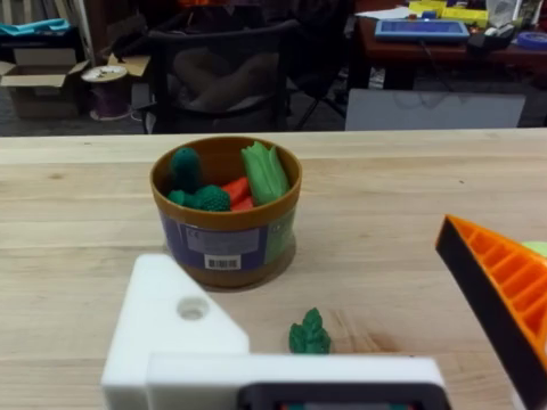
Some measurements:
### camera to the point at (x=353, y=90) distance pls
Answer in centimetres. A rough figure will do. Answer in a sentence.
The camera is separated from the point at (x=353, y=90) by 162 centimetres.

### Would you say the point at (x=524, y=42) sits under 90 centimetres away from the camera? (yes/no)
no

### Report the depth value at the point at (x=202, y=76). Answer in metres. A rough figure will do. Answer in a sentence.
The point at (x=202, y=76) is at a depth of 1.33 metres.

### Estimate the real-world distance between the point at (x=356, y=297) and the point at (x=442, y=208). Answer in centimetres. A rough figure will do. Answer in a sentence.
The real-world distance between the point at (x=356, y=297) and the point at (x=442, y=208) is approximately 19 centimetres.

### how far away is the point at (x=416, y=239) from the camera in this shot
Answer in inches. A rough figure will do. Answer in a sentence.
From the lens, the point at (x=416, y=239) is about 18 inches away.

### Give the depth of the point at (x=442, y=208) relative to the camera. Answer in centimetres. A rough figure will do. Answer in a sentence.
From where the picture was taken, the point at (x=442, y=208) is about 51 centimetres away.

